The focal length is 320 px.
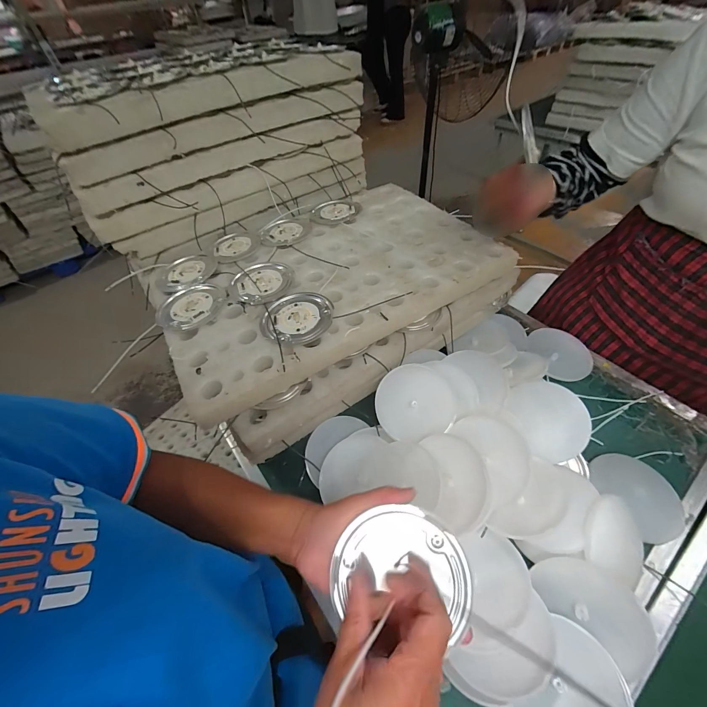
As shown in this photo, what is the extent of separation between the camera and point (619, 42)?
1.155 meters

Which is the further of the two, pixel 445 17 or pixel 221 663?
pixel 445 17

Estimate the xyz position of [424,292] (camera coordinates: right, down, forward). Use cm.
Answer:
(10.7, -9.2, 47.7)

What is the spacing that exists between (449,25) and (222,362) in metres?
1.825

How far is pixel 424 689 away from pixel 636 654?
0.978 ft

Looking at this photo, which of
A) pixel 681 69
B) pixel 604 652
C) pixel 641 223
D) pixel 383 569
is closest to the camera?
pixel 383 569

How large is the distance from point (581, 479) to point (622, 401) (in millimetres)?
223

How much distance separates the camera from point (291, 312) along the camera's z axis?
0.460 m

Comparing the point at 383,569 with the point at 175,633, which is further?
the point at 383,569

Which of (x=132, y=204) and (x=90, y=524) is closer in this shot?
(x=90, y=524)

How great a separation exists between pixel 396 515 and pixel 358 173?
0.752m

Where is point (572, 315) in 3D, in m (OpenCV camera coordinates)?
(0.436, -0.076, 0.630)

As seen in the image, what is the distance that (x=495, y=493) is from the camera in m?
0.393

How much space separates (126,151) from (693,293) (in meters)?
0.881

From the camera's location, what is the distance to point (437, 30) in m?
1.350

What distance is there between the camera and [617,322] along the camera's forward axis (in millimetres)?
544

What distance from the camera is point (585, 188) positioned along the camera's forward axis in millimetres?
529

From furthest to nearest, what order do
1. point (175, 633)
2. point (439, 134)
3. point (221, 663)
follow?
point (439, 134) > point (221, 663) > point (175, 633)

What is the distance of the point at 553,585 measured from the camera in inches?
13.66

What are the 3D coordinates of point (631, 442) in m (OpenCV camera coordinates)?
(0.421, 0.134, 0.478)

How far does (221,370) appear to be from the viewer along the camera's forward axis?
409mm

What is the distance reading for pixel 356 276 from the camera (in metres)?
0.507

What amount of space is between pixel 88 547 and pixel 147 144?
0.563m
